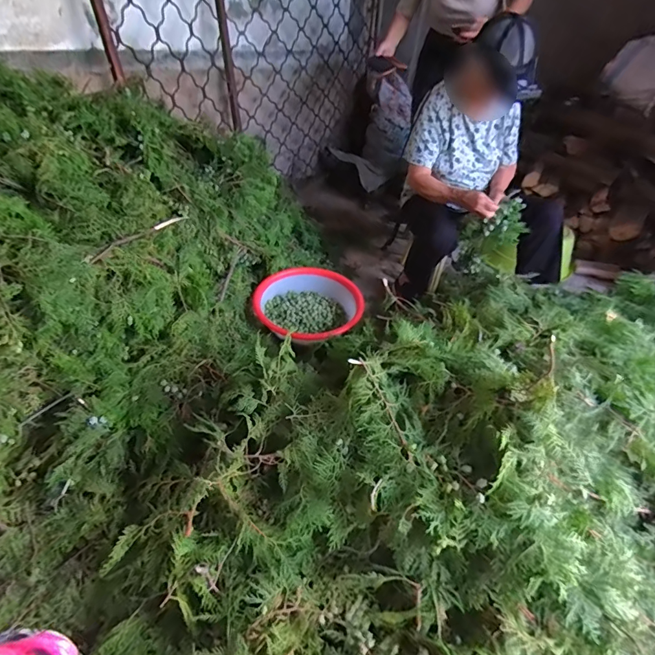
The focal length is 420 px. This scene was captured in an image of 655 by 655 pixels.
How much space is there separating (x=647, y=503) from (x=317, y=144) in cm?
228.0

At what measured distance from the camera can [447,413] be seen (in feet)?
2.418

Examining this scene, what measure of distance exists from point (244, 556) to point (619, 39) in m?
2.651

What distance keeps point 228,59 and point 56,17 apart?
64.1 cm

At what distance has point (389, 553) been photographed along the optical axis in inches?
26.57

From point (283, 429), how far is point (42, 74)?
4.307ft

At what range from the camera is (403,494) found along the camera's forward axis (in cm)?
67.6

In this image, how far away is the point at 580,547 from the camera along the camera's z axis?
0.610 metres

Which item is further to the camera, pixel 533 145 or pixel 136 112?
pixel 533 145

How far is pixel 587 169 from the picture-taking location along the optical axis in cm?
219.6

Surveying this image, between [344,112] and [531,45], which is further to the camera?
[344,112]

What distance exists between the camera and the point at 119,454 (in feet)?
2.893

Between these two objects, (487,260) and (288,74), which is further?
(288,74)

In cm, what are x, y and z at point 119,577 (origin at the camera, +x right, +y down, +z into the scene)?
(-37.0, 44.5, 74.0)

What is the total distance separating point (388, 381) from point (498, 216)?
2.841 ft

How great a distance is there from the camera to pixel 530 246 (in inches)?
57.60

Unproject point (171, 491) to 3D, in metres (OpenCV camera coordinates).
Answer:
(-0.303, 0.318, 0.806)

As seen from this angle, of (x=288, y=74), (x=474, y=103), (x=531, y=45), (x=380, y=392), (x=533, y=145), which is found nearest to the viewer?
(x=380, y=392)

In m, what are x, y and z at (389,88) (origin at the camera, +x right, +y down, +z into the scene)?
(0.372, -1.420, 2.476)

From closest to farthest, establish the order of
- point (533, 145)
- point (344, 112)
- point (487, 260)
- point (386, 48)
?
point (487, 260)
point (386, 48)
point (533, 145)
point (344, 112)

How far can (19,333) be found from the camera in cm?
84.2

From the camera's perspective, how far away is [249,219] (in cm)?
145.4

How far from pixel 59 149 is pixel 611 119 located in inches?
94.09
